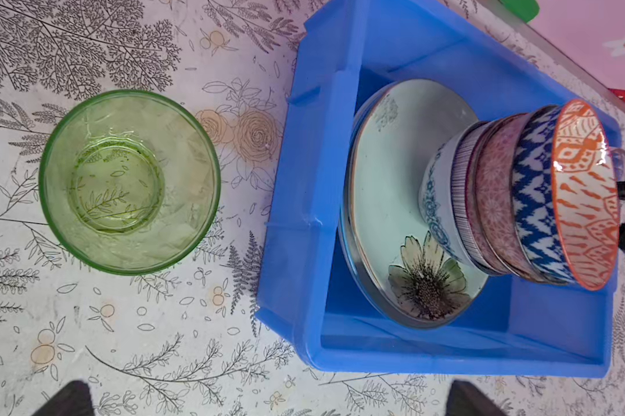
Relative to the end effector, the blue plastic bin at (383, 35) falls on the right.
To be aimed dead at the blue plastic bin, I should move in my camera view up.
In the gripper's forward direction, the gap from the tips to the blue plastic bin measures 270 millimetres.
